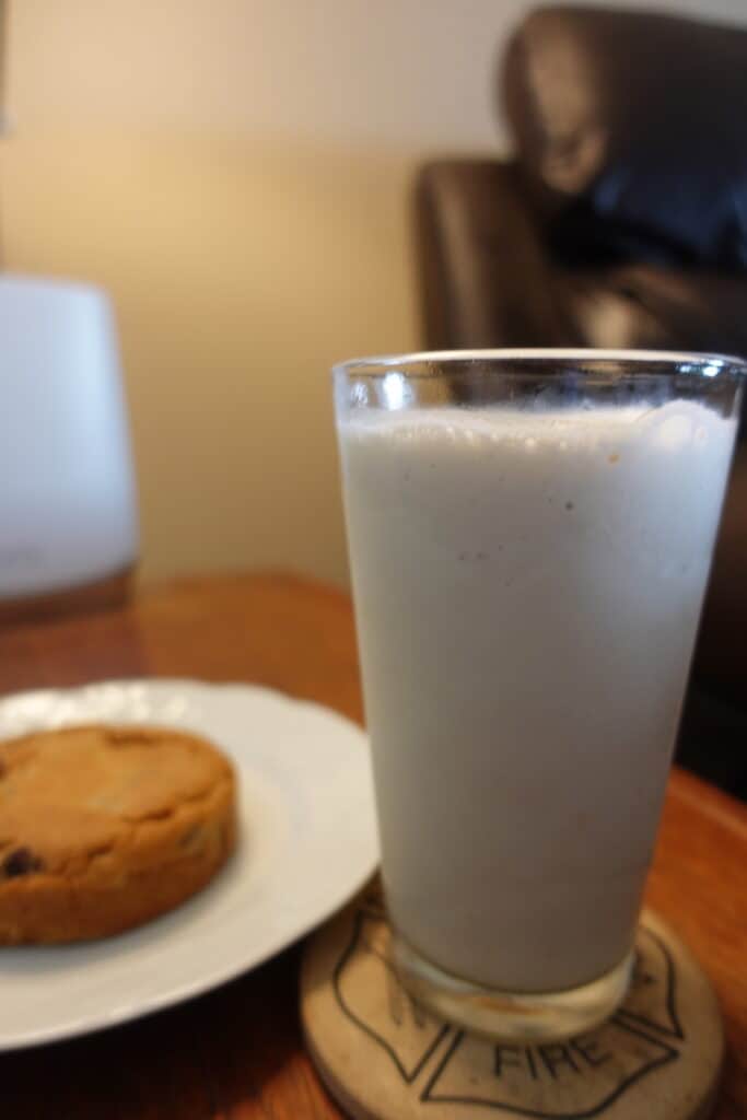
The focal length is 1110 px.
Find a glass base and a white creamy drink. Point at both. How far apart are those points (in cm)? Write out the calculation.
Glass base: pixel (511, 1005), depth ≈ 26.4 cm
White creamy drink: pixel (527, 665), depth ≈ 24.0 cm
Difference in the image plane ≈ 8.3 cm
Depth difference = 26.4 - 24.0 = 2.4 cm
Total distance = sqrt(difference in the image plane^2 + depth difference^2) = sqrt(8.3^2 + 2.4^2) = 8.6 cm
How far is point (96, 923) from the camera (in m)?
0.28
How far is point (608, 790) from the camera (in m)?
0.25
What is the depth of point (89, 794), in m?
0.31
